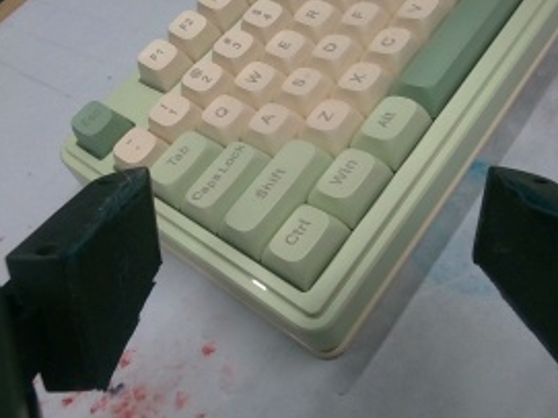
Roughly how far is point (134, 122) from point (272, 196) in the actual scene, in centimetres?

8.0cm.

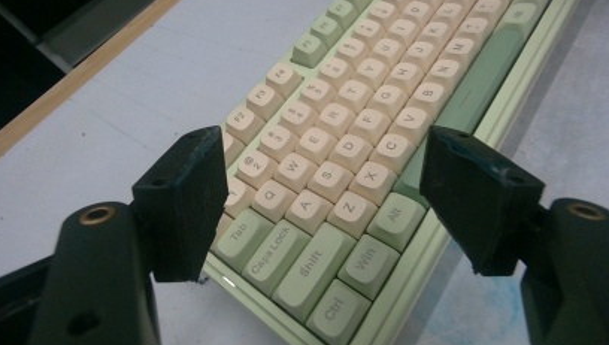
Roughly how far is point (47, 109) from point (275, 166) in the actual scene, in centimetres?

33.8cm.

